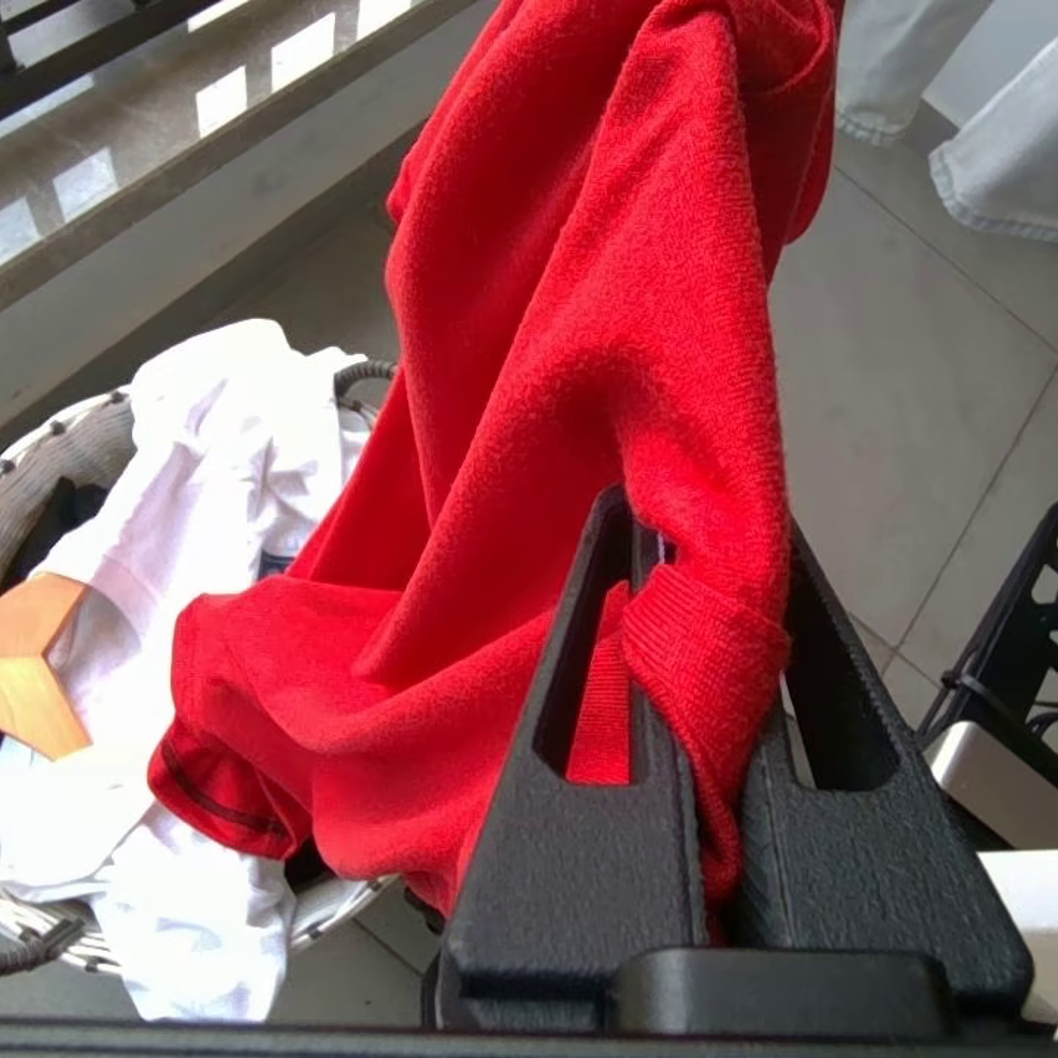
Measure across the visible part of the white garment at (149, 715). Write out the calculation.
True size ≈ 39.4 cm
Opposite edges: (113, 952), (207, 334)
Size in the image = √((207 - 113)² + (952 - 334)²) = 625 px
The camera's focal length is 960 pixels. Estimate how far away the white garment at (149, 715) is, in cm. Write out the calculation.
Distance from the camera = focal length × true size / size in the image = 960 × 39.4 / 625 = 60.5 cm
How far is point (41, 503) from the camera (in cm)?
65.1
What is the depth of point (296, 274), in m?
1.10
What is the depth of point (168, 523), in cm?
63.2
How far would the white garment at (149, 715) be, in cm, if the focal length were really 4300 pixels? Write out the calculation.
Distance from the camera = focal length × true size / size in the image = 4300 × 39.4 / 625 = 271.1 cm
